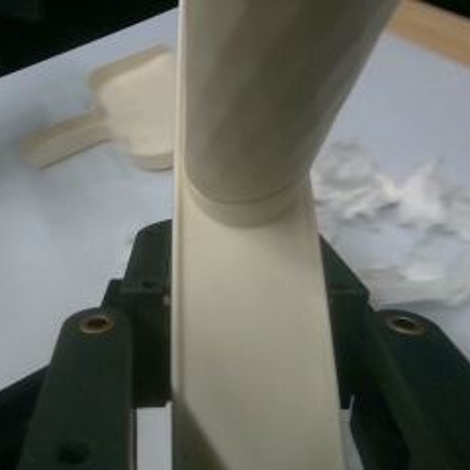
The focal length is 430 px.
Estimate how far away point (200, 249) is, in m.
0.083
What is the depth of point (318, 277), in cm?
8.0
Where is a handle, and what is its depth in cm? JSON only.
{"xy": [55, 141], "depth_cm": 36.7}
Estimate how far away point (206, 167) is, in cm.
7.6
